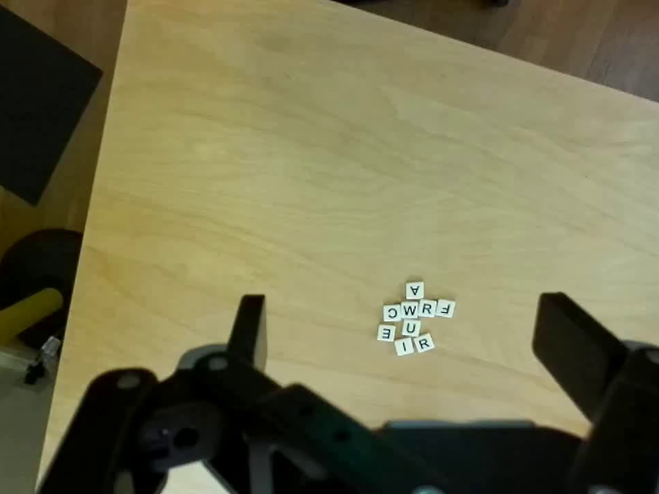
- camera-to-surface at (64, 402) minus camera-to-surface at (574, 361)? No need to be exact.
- 47cm
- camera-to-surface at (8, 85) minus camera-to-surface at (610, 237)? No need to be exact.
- 77cm
